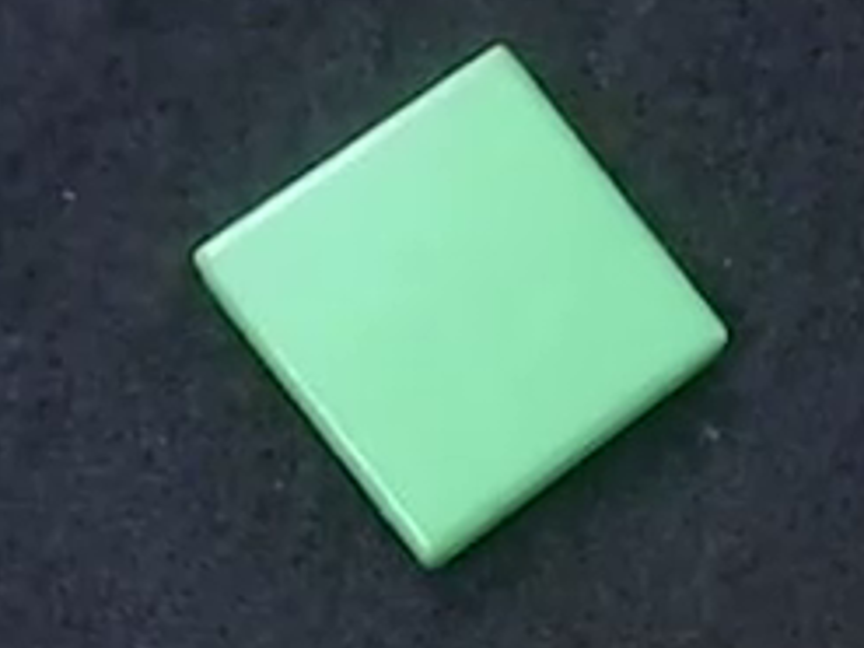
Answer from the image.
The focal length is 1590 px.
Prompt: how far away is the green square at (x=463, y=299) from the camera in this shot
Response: 14.4 centimeters.

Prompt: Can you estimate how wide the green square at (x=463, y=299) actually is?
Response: 3.5 centimeters.

